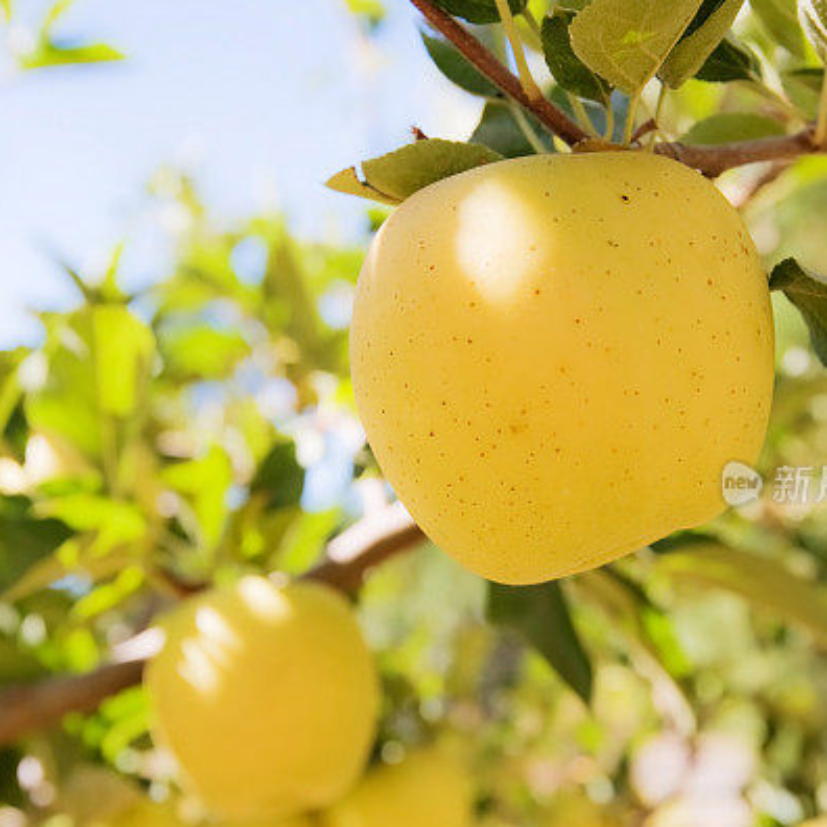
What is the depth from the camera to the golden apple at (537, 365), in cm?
27.8
